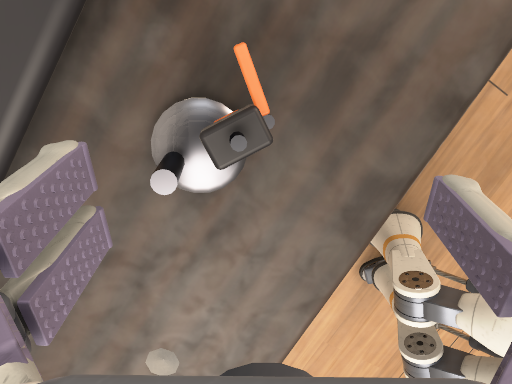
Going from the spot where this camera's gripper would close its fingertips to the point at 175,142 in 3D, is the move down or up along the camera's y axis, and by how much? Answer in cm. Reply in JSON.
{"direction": "up", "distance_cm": 3.8}

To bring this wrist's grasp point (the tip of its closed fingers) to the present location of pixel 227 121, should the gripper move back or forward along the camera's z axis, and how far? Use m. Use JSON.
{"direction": "forward", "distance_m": 0.090}

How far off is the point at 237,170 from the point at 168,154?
5.3cm

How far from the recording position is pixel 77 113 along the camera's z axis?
0.844 ft

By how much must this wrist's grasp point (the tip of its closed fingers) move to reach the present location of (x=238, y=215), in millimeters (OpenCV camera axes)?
(-17, 17, 161)

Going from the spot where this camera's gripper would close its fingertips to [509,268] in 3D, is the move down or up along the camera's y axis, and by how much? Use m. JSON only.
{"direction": "down", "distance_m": 0.017}

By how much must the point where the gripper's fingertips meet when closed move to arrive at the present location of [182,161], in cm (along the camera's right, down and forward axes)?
(-5.5, -2.3, 12.2)

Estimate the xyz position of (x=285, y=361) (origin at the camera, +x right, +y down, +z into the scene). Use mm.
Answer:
(104, 598, 1269)

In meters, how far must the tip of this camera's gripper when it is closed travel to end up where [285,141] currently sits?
0.154

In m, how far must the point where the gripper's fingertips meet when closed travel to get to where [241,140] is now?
0.085

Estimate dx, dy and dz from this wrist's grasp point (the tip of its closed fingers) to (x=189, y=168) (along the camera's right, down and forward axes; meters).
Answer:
(-0.052, -0.019, 0.135)

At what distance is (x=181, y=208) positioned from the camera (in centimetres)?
28.7

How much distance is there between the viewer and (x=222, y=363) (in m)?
0.336

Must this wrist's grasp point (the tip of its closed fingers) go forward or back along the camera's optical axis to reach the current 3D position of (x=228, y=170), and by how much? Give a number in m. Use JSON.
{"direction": "forward", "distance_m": 0.139}

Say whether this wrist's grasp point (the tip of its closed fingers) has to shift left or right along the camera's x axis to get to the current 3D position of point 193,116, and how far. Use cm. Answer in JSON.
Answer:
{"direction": "left", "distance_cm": 4.7}

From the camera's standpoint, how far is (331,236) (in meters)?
0.309

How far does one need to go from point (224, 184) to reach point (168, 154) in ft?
0.160

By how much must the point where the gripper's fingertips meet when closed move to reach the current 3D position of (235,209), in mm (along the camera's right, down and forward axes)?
(-19, 12, 160)

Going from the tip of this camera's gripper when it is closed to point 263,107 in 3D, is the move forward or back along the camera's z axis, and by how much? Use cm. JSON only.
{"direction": "forward", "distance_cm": 9.2}

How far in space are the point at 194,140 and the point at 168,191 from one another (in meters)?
0.061
